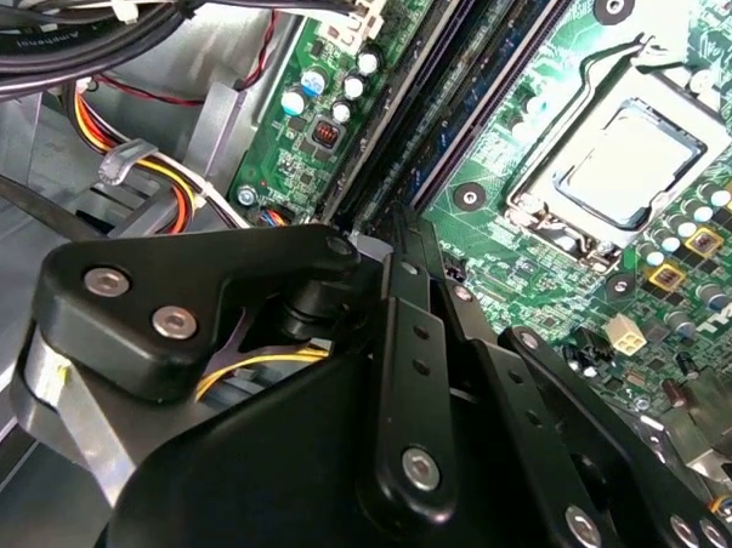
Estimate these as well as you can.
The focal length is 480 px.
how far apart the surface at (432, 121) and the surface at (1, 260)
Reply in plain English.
As the crow flies, the surface at (432, 121) to the surface at (1, 260) is 13.1 cm.
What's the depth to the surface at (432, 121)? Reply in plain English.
The depth at the surface at (432, 121) is 16.2 cm.
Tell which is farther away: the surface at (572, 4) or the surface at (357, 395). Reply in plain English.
Of the two, the surface at (572, 4) and the surface at (357, 395), the farther is the surface at (572, 4).
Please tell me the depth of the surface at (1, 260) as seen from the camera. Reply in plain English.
Seen from the camera, the surface at (1, 260) lies at a depth of 12.1 cm.
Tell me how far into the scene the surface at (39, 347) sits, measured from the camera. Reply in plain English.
The distance between the camera and the surface at (39, 347) comes out to 7.5 cm.
